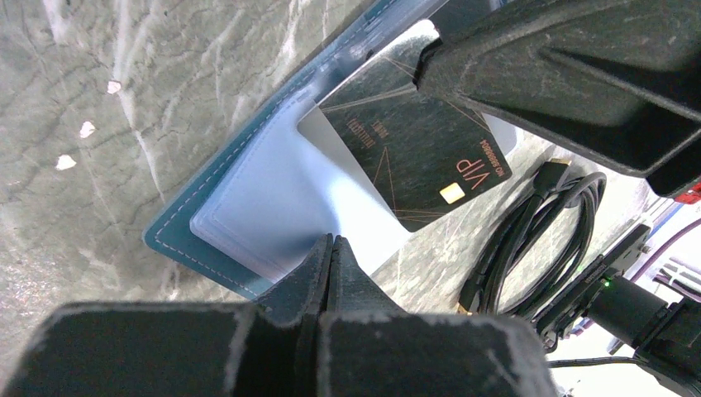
Farther one, the spot at (469,152) or the spot at (487,213)?
(A) the spot at (469,152)
(B) the spot at (487,213)
-> (B)
which one closer to camera, the spot at (369,127) or the spot at (480,268)?
(A) the spot at (369,127)
(B) the spot at (480,268)
-> (A)
Where along the depth axis is the spot at (193,274), counting from the camera?
(A) 0.131 meters
(B) 0.390 meters
(C) 0.271 meters
(D) 0.189 meters
-> (A)
